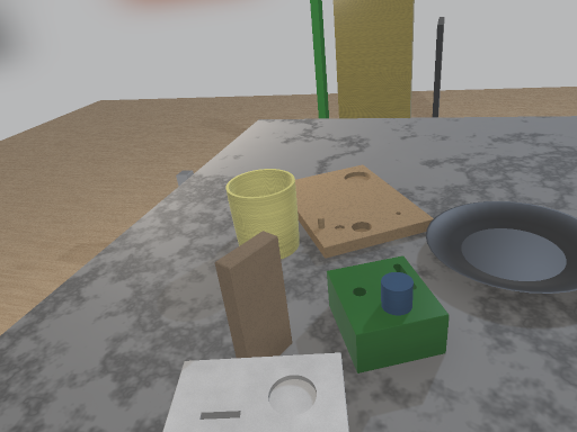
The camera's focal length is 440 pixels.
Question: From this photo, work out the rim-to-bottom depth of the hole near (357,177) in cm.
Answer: 0.8 centimetres

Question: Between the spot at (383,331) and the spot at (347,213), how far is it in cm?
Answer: 25.7 centimetres

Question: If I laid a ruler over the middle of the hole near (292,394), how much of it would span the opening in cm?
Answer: 3.1 centimetres

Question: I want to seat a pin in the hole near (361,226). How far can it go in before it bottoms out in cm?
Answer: 1.1 centimetres

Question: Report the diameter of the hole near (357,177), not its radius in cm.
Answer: 4.2 centimetres

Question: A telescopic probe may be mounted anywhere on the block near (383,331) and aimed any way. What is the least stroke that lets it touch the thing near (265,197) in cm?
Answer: 10.5 centimetres

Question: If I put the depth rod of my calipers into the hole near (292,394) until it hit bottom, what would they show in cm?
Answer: 0.4 centimetres

